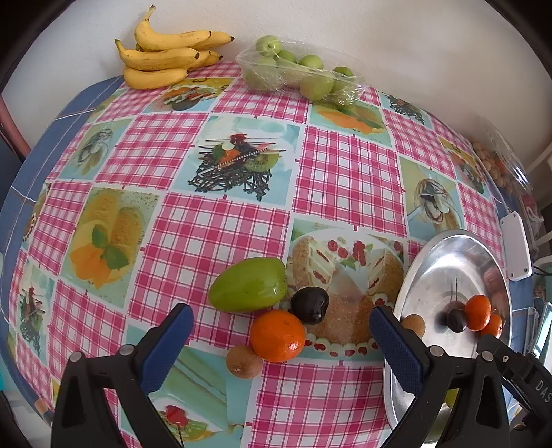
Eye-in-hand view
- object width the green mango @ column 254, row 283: 3.5 centimeters
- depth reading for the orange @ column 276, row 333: 12.6 centimeters
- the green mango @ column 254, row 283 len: 5.3 centimeters
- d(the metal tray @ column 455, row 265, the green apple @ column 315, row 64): 35.9 centimeters
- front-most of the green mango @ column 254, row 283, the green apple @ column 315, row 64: The green mango
